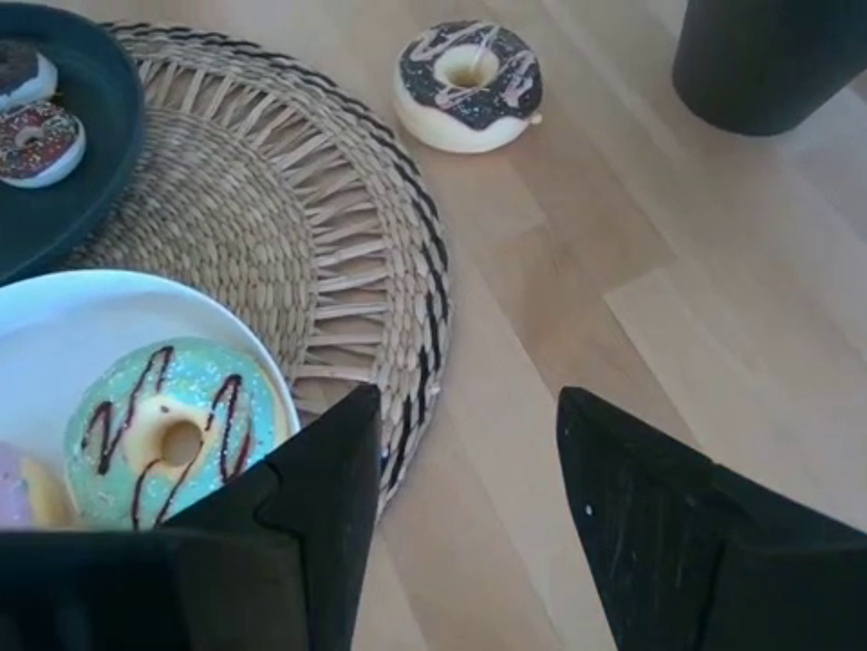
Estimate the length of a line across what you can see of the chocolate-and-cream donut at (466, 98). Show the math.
Actual size ≈ 7.6 cm
Opposite edges: (396, 87), (540, 87)
Size in pixels = 540 − 396 = 144 px
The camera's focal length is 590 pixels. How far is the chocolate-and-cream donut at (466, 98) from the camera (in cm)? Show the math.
Distance from the camera = focal length × actual size ÷ size in pixels = 590 × 7.6 ÷ 144 = 31.1 cm
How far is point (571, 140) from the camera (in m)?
0.324
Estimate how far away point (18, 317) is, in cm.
25.6
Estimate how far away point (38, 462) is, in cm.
21.9
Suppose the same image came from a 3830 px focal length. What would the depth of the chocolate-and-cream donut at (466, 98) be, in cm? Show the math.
Distance from the camera = focal length × actual size ÷ size in pixels = 3830 × 7.6 ÷ 144 = 202.1 cm
